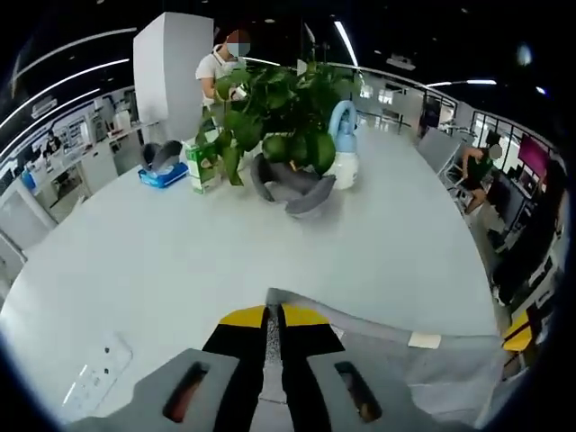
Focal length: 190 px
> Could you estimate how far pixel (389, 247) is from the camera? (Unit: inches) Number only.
11.8
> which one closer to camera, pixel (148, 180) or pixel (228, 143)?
pixel (228, 143)
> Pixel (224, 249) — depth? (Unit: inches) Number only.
11.6
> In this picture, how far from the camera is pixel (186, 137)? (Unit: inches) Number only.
103.6
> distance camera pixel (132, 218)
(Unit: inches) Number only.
13.7
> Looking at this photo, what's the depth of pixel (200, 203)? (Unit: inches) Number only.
15.4
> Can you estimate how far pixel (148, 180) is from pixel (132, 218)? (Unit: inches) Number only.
6.5
